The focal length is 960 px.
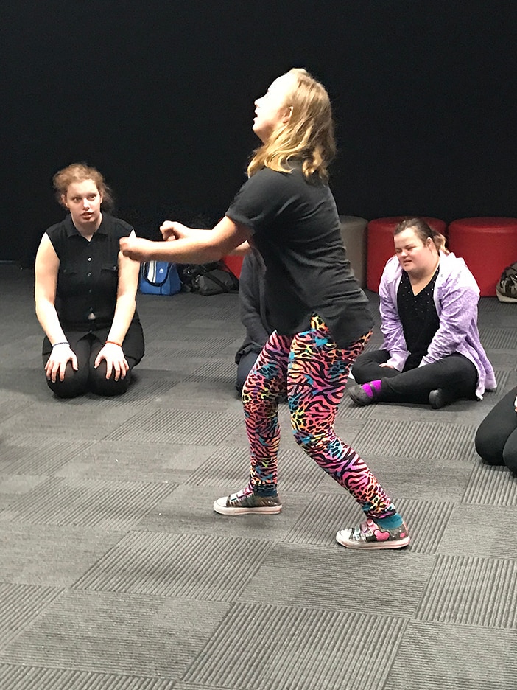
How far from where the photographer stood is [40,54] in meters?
6.75

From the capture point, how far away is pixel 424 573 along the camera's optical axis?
240 cm

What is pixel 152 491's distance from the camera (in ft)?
9.72

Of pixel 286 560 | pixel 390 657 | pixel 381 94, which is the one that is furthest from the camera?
pixel 381 94

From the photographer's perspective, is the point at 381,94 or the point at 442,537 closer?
the point at 442,537

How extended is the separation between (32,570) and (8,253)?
500 centimetres

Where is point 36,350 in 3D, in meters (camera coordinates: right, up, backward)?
(-1.10, -0.03, -4.79)

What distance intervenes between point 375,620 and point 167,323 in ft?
10.9

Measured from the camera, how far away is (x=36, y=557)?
2.54 meters

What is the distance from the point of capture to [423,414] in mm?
3643

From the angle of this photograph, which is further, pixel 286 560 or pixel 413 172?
pixel 413 172

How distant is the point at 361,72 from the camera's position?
6262 millimetres

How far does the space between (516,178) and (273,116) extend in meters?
4.22

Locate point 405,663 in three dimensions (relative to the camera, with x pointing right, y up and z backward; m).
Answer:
(0.30, -0.66, -2.00)

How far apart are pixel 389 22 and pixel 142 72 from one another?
1.72 meters

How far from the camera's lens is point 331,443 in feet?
8.04

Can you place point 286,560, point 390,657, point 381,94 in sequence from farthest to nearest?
point 381,94, point 286,560, point 390,657

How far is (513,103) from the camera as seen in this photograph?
240 inches

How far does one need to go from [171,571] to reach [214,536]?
0.22m

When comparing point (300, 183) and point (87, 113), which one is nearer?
point (300, 183)

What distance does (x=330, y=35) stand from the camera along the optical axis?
625cm

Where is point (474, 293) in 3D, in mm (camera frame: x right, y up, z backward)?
(829, 196, -3695)

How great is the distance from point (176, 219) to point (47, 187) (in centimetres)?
122
